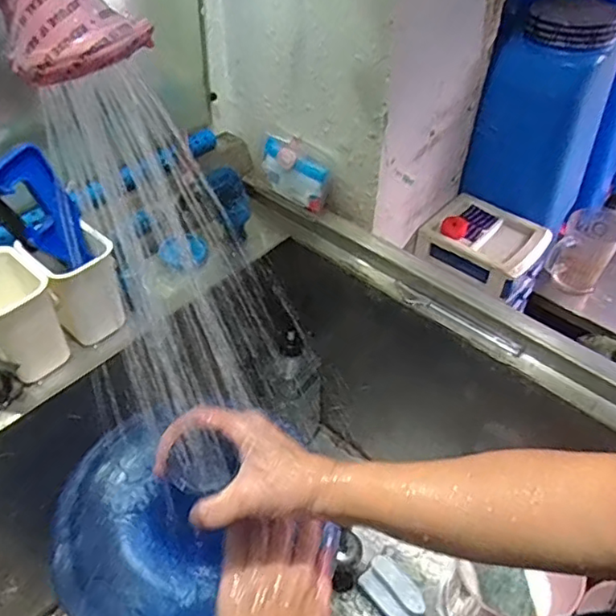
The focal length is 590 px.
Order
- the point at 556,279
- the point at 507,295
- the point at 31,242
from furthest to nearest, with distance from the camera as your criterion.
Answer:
the point at 556,279 → the point at 507,295 → the point at 31,242

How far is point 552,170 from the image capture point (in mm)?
932

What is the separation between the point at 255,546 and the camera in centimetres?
48.0

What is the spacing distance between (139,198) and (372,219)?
0.29 metres

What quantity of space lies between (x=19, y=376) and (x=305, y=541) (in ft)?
1.10

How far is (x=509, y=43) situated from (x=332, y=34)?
11.67 inches

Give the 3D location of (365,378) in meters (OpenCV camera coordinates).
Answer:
(0.089, 0.109, 0.914)

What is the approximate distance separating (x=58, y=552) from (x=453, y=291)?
1.563ft

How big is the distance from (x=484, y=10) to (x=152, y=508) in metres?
0.68

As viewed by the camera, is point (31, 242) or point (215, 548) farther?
point (31, 242)

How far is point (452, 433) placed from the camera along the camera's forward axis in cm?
92.6

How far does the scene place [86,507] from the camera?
0.51m

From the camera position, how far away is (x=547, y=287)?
1004mm

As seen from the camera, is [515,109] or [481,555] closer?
[481,555]

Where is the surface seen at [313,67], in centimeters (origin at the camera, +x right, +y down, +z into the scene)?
(0.6, -28.2, 69.3)

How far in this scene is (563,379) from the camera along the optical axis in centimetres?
61.7

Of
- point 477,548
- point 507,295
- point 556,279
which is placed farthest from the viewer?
point 556,279

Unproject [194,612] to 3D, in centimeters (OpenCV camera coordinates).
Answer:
(-9.0, 24.1, 46.8)

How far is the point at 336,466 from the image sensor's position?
1.445ft

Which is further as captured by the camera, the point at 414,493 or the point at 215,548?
the point at 215,548

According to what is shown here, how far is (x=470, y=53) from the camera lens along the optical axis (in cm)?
75.8

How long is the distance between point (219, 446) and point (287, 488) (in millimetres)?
58

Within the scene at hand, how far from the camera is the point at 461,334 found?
26.27 inches
